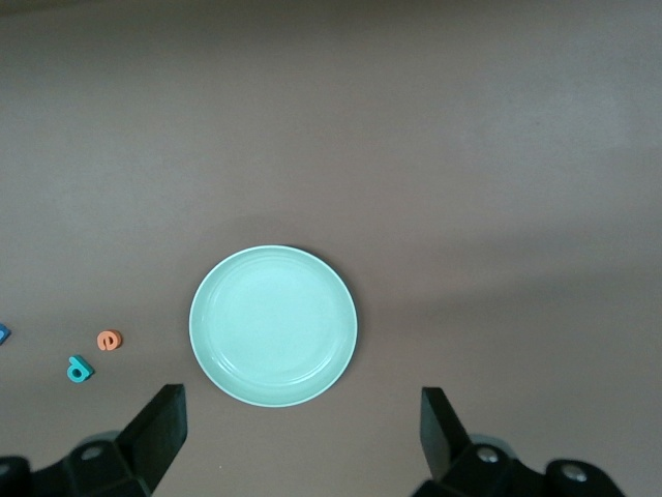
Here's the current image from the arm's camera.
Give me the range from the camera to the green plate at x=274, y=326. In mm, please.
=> 495 mm
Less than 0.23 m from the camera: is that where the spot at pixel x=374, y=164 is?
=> nope
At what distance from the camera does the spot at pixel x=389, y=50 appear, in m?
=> 0.460 m
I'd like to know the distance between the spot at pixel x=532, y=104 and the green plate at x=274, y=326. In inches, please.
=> 16.0 in
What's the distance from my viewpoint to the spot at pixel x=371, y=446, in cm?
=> 51.9 cm
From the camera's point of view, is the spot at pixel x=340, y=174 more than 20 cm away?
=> yep
